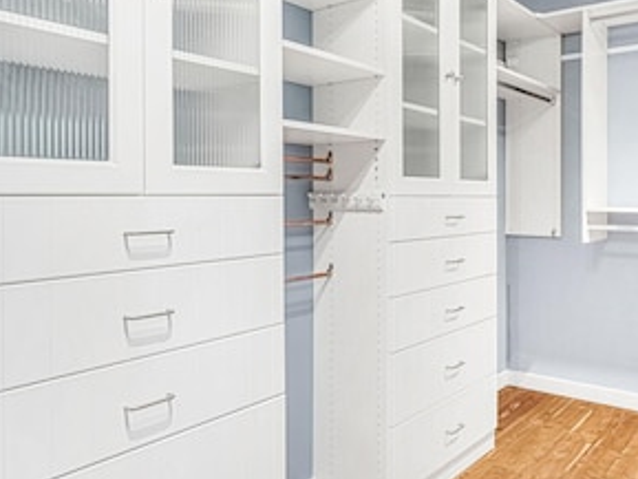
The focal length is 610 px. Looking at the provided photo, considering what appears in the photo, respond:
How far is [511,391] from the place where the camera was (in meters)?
3.80

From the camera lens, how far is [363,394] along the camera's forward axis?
7.91 feet

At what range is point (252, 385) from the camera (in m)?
1.82

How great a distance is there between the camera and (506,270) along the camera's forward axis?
12.7 feet

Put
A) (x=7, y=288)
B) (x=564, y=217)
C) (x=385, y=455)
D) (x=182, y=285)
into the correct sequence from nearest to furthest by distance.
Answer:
(x=7, y=288), (x=182, y=285), (x=385, y=455), (x=564, y=217)

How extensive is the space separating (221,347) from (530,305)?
2618 millimetres

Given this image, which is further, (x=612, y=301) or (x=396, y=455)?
(x=612, y=301)

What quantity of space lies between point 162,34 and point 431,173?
4.24 feet

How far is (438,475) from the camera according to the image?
2.64m

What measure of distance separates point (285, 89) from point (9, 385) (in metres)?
1.45

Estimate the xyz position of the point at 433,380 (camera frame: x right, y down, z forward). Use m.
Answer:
(0.50, 0.60, 2.56)

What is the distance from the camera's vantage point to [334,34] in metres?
2.39

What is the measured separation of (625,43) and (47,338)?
3229 millimetres

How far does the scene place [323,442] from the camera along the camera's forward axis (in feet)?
8.47

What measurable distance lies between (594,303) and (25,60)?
3.17m

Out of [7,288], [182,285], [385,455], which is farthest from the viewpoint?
[385,455]

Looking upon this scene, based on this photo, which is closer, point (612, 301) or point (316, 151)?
point (316, 151)

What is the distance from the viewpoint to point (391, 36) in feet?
7.38

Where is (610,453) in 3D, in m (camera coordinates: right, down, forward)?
(1.45, 1.06, 2.83)

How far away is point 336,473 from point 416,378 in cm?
50

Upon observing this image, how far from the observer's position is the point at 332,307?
2.50m

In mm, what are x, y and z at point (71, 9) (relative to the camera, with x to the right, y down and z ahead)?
(-532, -516, 1452)

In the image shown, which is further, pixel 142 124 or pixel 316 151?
pixel 316 151
